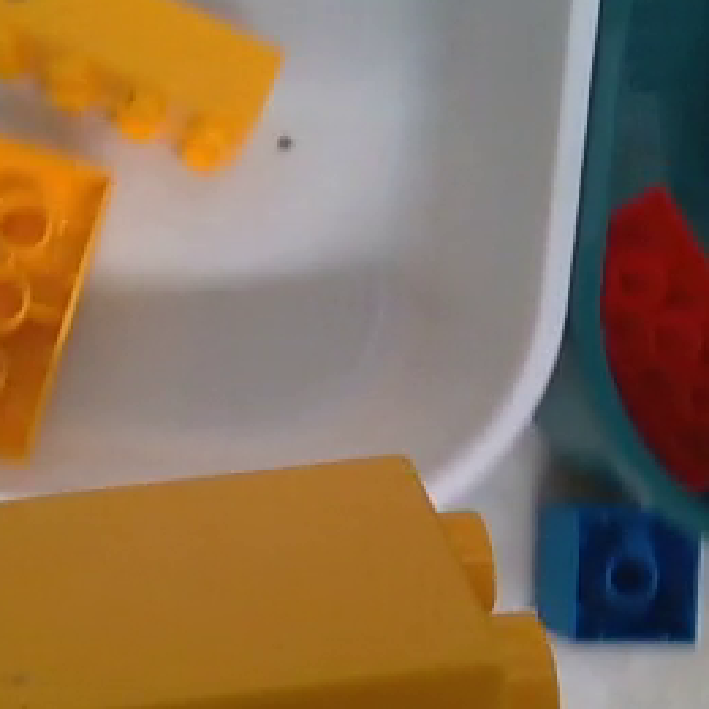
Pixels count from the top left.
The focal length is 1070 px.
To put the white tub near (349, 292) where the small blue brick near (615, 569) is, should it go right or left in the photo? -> right
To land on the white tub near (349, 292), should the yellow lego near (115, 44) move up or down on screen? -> down
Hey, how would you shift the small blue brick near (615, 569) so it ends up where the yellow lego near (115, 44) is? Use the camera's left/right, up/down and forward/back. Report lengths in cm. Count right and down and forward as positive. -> -11.2, -11.0, -3.3
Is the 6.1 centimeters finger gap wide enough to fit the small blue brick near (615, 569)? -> yes
